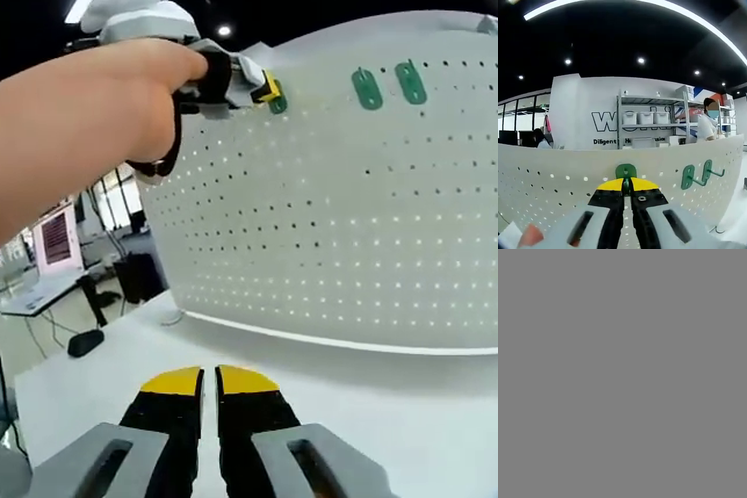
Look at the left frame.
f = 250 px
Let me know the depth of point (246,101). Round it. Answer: 18 centimeters
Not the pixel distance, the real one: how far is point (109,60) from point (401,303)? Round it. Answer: 33 centimeters
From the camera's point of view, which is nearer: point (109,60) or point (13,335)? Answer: Point (109,60)
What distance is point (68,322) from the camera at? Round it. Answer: 237 centimeters
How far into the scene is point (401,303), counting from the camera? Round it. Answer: 25 centimeters
